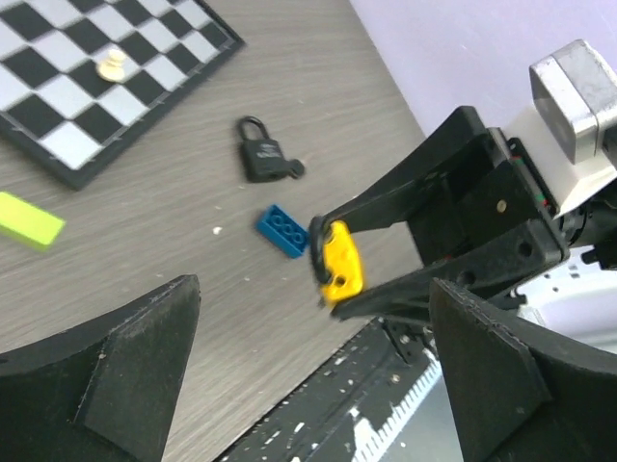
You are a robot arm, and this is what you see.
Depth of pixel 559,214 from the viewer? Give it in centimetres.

About 20.6 cm

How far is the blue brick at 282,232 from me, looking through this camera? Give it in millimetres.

About 491 mm

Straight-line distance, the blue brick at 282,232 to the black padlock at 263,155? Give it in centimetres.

About 9.8 cm

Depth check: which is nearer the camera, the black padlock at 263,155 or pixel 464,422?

Pixel 464,422

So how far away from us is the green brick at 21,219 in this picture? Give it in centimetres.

About 33.1 cm

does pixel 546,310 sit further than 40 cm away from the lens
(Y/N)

Y

